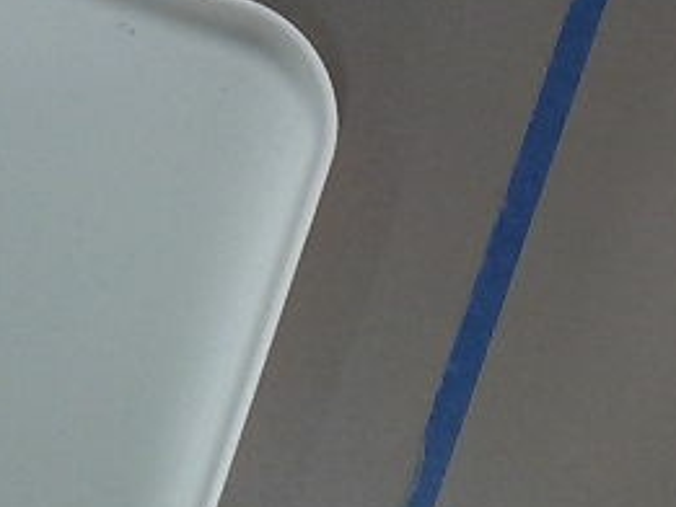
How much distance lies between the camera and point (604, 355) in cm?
34.8

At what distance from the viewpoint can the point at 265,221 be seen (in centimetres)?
34.2

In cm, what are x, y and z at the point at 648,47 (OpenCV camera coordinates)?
(9.0, -6.0, 34.0)

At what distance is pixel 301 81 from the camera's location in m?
0.338

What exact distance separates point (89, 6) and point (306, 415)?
13.1 centimetres

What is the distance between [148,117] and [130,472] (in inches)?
3.99

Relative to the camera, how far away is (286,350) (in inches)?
13.70

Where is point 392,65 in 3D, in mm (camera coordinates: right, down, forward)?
(16, -54, 341)

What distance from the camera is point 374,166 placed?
0.344 meters

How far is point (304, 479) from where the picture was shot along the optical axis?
35.1 cm

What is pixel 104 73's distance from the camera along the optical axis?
0.339 m

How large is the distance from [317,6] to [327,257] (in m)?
0.072

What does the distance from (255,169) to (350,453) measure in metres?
0.087

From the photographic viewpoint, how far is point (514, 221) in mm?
345

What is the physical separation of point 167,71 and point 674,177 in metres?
0.149

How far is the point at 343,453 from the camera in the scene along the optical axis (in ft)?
1.152

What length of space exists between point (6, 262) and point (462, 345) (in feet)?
0.431

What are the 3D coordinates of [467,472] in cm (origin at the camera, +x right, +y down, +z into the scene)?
(3.8, 6.4, 35.2)
